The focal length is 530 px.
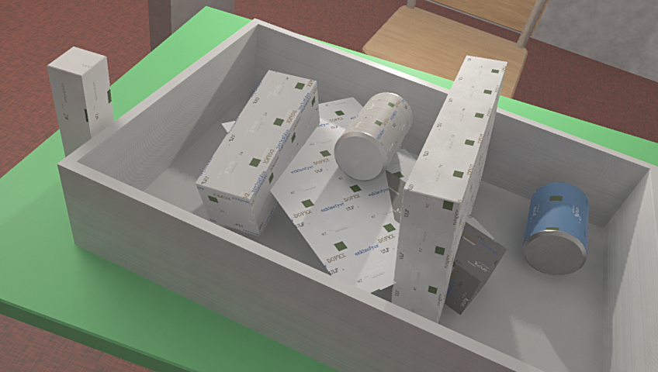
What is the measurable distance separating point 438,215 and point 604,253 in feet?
1.263

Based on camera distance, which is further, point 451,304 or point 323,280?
point 451,304

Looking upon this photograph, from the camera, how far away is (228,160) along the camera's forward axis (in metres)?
0.591

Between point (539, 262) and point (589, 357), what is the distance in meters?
0.124

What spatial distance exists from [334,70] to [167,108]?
263 mm

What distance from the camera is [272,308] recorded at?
0.519 m

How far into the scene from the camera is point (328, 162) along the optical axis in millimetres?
666

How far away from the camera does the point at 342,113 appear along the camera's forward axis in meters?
0.750

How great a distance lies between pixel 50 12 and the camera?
2.230 meters

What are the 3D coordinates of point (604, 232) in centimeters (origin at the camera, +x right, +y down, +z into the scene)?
(39.3, 6.7, 76.1)

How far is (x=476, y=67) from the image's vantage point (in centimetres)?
66.0

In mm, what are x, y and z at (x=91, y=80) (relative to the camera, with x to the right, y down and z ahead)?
(-232, -103, 521)

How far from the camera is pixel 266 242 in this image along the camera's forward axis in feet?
2.109

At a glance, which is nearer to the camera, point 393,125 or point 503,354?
point 503,354

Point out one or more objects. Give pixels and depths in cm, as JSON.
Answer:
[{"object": "box", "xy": [259, 152], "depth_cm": 59.7}, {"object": "can", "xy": [373, 137], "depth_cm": 60.1}]

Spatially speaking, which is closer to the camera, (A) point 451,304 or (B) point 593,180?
(A) point 451,304

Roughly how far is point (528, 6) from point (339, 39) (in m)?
1.049

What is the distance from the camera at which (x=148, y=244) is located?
53.7 cm
